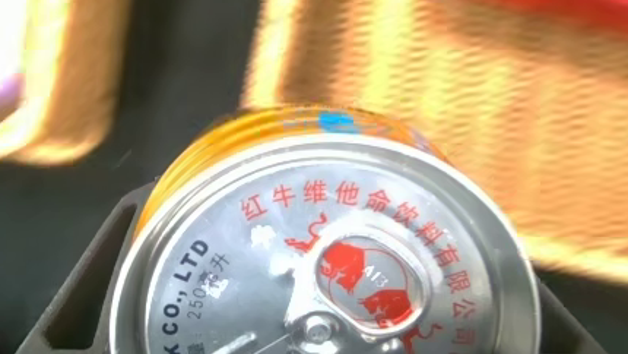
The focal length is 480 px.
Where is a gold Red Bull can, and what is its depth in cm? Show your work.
Pixel: (326, 300)
Opposite edges: (116, 291), (535, 291)
Span in the image = 535 − 116 = 419 px
True span ≈ 7.1 cm
Distance from the camera = focal length × true span / span in the image = 480 × 7.1 / 419 = 8.1 cm
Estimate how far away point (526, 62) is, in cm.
24.4
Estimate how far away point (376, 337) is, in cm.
8.1
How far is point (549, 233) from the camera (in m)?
0.249
